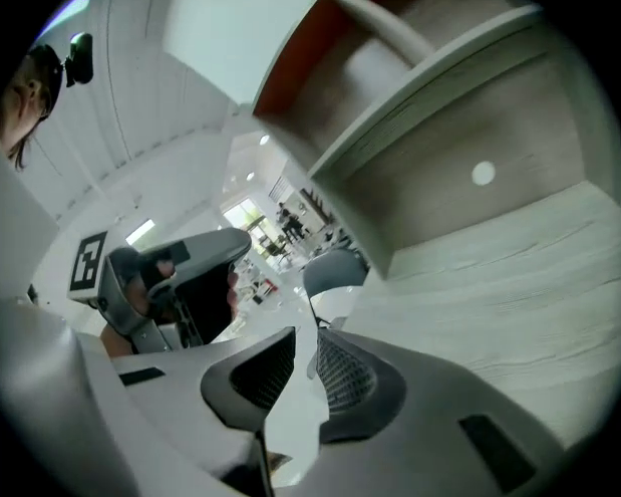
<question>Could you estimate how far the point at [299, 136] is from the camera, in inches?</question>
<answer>13.4 in</answer>
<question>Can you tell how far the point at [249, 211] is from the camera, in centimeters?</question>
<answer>422.2 cm</answer>
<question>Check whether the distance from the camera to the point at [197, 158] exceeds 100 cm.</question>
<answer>yes</answer>
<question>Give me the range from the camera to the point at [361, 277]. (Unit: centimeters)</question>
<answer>59.9 cm</answer>
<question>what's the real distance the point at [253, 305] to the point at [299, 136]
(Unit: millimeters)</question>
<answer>4389 mm</answer>
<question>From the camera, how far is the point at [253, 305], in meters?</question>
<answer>3.957 m</answer>
